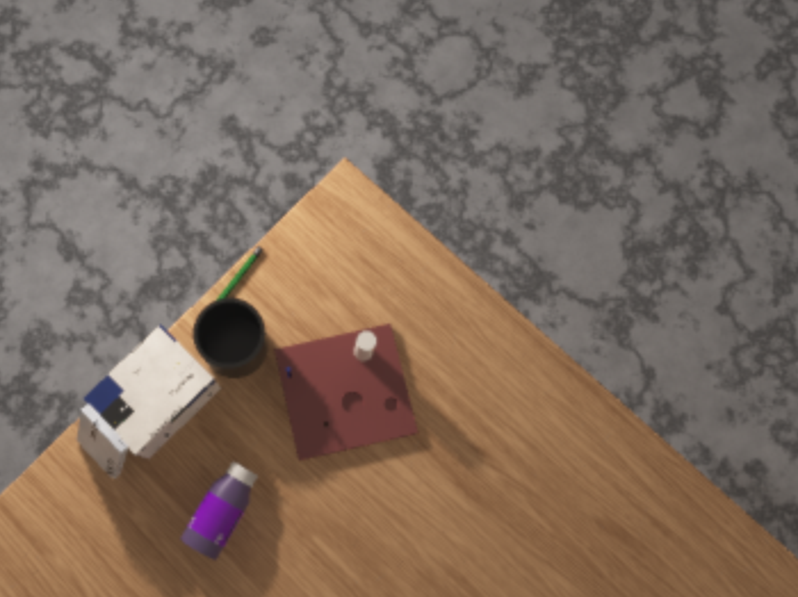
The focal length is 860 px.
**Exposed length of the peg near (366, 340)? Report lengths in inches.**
2.4

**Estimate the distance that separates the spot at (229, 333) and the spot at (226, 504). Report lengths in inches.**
7.3

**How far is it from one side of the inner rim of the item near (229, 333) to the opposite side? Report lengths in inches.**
2.5

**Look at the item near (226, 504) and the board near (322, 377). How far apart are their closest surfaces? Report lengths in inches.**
1.8

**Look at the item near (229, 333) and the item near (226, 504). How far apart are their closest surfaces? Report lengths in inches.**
3.6

